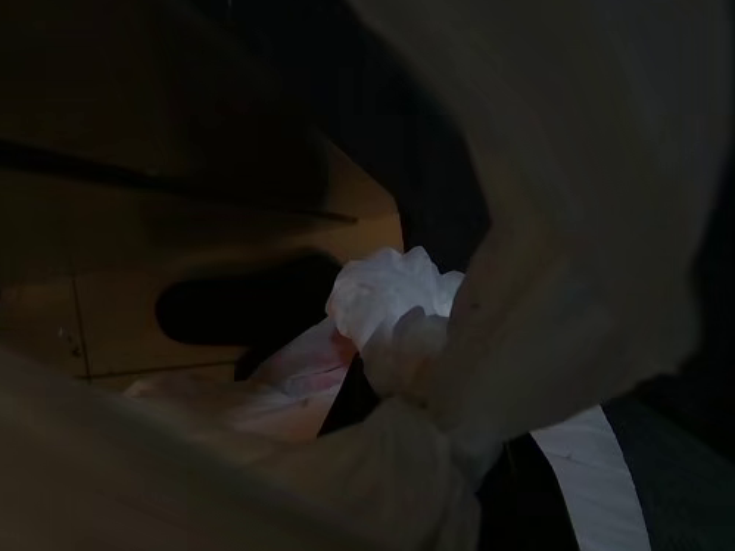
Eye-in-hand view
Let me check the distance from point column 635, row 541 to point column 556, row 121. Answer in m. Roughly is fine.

~0.09 metres

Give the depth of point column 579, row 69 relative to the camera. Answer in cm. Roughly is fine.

~14 centimetres

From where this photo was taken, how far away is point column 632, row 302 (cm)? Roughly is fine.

~10 centimetres

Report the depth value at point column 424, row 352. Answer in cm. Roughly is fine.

~8 centimetres

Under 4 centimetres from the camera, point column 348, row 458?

no

